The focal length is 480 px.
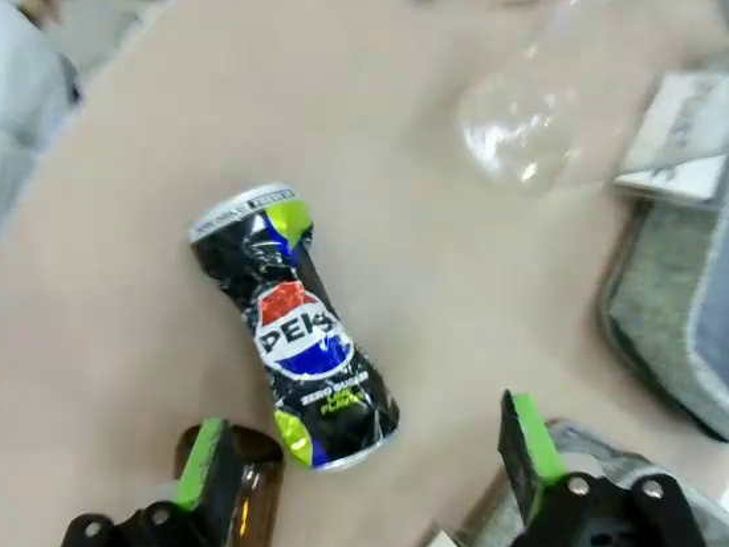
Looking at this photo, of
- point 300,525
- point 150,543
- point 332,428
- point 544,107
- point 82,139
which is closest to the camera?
point 150,543

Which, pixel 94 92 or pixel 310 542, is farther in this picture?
pixel 310 542

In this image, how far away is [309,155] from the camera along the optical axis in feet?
0.828

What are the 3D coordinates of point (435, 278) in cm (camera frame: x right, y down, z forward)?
(4.0, 0.3, 26.6)

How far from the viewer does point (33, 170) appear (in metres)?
0.225

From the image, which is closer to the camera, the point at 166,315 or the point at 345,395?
the point at 345,395

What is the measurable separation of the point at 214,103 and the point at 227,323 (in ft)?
0.392

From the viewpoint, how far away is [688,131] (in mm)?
253

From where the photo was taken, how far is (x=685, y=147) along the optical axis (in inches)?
9.85

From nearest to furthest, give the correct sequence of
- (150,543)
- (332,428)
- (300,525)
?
(150,543), (332,428), (300,525)

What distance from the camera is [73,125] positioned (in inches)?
8.91

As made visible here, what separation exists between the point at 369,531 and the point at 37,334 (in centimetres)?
22.5

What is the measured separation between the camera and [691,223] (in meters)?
0.235

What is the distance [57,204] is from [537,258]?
0.918 ft

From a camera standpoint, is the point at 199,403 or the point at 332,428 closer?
the point at 332,428

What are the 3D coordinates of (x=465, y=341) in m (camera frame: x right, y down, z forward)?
(0.058, 0.038, 0.270)

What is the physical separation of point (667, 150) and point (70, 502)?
0.431 m

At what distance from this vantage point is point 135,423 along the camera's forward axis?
234mm

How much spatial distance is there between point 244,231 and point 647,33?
341 millimetres

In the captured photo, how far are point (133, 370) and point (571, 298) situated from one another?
26.3 centimetres

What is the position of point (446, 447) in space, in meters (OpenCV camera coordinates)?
(0.049, 0.102, 0.269)

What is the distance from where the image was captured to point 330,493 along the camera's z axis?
0.839 feet

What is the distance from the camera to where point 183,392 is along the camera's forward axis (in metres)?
0.240
